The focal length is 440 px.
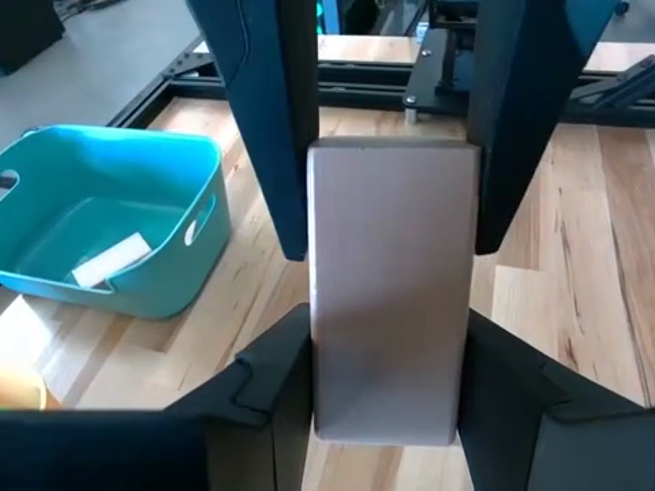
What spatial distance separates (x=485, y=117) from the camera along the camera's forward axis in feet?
0.255

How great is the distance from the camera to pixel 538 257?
1.133 feet

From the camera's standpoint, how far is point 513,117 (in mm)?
73

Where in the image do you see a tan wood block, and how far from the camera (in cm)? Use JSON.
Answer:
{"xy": [395, 285], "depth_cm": 8.1}

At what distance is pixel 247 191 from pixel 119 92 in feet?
7.852

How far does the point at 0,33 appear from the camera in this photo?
2.721m

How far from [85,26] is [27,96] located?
1.000 m

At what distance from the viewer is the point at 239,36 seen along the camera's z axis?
68 millimetres

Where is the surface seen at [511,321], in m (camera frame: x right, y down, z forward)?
(0.131, 0.054, 0.310)

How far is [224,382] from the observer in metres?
0.066

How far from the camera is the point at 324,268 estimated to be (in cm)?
8.2

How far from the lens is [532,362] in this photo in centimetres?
7.3

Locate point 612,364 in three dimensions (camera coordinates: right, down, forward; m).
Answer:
(0.186, 0.078, 0.279)

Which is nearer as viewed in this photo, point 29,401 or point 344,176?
point 344,176

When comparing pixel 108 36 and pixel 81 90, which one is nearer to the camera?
pixel 81 90

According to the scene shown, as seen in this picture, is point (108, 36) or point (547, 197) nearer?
point (547, 197)

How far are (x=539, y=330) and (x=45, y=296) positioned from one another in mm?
380

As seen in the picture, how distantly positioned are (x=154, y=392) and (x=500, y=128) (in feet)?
1.002
